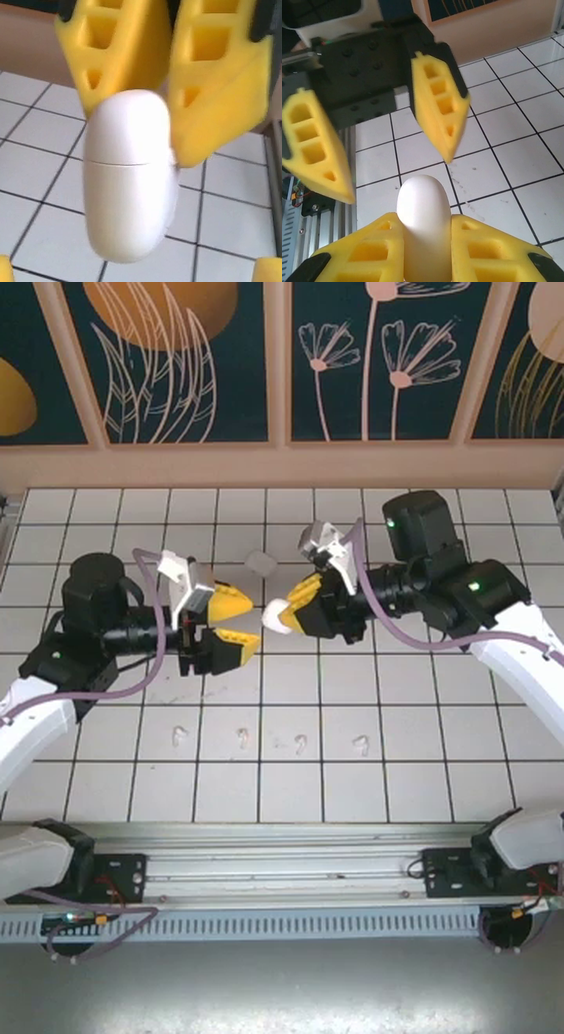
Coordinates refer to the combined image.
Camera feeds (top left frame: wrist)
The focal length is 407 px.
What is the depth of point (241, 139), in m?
0.706
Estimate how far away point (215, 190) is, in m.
0.583
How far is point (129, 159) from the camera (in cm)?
9.5
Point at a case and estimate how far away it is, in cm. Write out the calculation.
Location: (128, 178)
Endpoints: (130, 90), (130, 262)
Apparent size = 262 - 90 = 172 px
True size ≈ 4.4 cm
Depth = focal length · true size / apparent size = 407 · 4.4 / 172 = 10.4 cm
